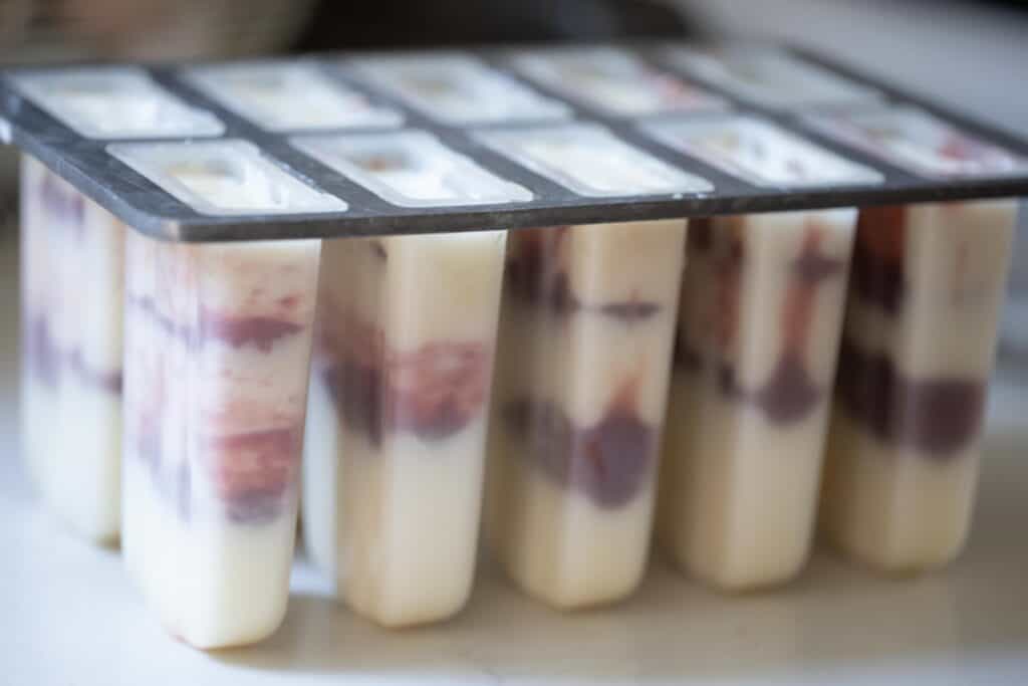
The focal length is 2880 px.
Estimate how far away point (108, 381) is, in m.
0.658
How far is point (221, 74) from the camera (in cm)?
72.3
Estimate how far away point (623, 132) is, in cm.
68.6
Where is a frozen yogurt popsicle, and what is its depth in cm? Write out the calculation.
Location: (216, 396)
Opposite edges: (208, 647), (224, 141)
Apparent size = sqrt((224 - 208)**2 + (647 - 141)**2) = 506 px
True size ~ 10.8 cm
Distance = focal length * true size / apparent size = 2880 * 10.8 / 506 = 61.5 cm
